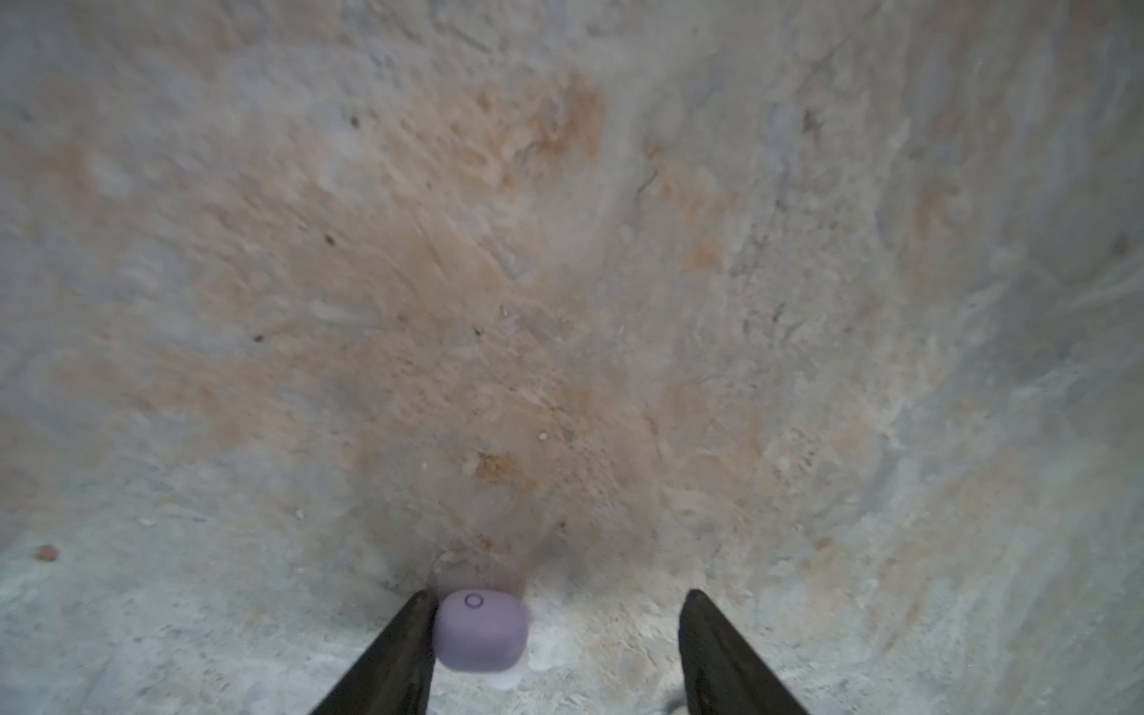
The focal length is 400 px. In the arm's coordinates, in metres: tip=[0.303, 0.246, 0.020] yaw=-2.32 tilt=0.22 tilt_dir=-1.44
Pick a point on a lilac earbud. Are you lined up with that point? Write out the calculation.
Lilac earbud: at (482, 619)
Spot straight below the gripper: (543, 593)
Offset right in the picture ≈ -0.015 m
Offset up in the picture ≈ 0.003 m
Picture right, in the arm's axes = (cos(yaw), sin(yaw)) = (cos(-2.32), sin(-2.32)) = (-0.681, -0.732)
Picture up, in the arm's axes = (-sin(yaw), cos(yaw)) = (0.732, -0.681)
Move = offset right · picture right + offset up · picture up = -0.015 · (-0.681, -0.732) + 0.003 · (0.732, -0.681) = (0.012, 0.009) m
New position = tip + move = (0.303, 0.246) + (0.012, 0.009) = (0.315, 0.255) m
Length of the move = √(0.012² + 0.009²) = 0.015 m
Lined up (within 0.02 m)? 0.015 < 0.02, so yes
